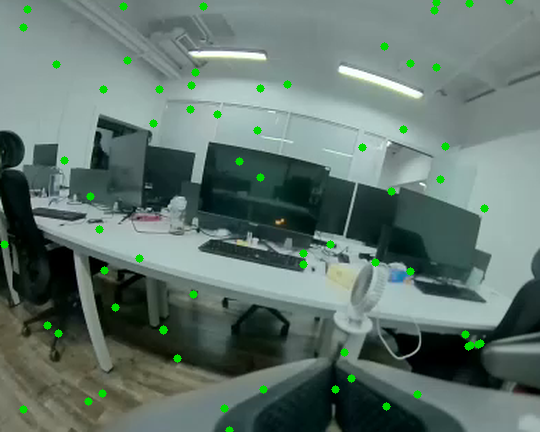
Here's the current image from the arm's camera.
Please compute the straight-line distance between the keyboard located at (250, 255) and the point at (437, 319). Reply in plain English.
Somewhere around 0.76 meters.
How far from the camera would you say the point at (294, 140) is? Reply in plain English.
Roughly 3.51 meters.
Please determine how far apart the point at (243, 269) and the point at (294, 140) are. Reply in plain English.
Close to 3.16 meters.
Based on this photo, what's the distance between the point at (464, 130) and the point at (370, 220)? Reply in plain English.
Close to 3.42 meters.
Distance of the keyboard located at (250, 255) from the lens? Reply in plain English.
Roughly 0.86 meters.
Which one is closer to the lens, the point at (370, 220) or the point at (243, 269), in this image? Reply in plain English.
The point at (243, 269) is closer.
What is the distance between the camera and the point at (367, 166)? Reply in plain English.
Somewhere near 3.27 meters.
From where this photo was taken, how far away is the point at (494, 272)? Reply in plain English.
Its depth is about 1.37 meters.
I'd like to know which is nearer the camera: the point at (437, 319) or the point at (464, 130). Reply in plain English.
The point at (437, 319) sits closer.
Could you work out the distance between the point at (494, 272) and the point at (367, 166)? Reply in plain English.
About 2.50 meters, straight-line.
